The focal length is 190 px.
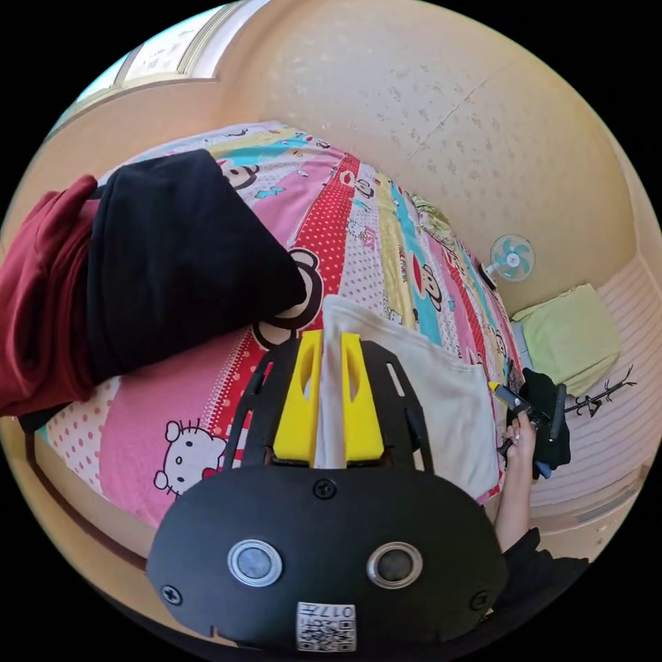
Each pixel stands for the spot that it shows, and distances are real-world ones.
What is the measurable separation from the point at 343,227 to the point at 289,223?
149 millimetres

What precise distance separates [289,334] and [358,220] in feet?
1.480

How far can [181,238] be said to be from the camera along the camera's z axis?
0.145 meters

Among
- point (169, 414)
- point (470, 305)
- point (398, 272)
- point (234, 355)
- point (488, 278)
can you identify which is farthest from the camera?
point (488, 278)

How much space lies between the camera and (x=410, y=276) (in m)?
0.520

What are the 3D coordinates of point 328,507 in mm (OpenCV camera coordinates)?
(-1, 46, 41)

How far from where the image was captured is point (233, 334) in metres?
0.222

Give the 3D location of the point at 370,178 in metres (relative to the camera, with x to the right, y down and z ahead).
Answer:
(0.210, -0.880, 0.856)

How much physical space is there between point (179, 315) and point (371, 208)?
0.711 m

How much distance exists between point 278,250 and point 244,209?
0.227 feet

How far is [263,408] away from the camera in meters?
0.074

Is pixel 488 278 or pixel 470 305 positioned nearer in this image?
pixel 470 305

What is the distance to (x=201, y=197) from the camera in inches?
6.50

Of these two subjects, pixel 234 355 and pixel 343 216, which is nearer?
pixel 234 355

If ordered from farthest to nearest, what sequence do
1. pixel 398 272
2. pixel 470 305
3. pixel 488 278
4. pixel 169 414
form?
pixel 488 278 > pixel 470 305 > pixel 398 272 > pixel 169 414

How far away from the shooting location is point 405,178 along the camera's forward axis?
3.323ft

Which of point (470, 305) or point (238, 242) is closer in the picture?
point (238, 242)

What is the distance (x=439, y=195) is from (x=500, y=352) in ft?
3.668

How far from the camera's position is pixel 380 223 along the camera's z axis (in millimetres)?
587

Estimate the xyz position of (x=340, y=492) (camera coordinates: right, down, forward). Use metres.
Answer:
(0.002, 0.044, 0.045)

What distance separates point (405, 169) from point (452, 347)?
1.252 meters

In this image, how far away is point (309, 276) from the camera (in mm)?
321

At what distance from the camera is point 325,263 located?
0.355m
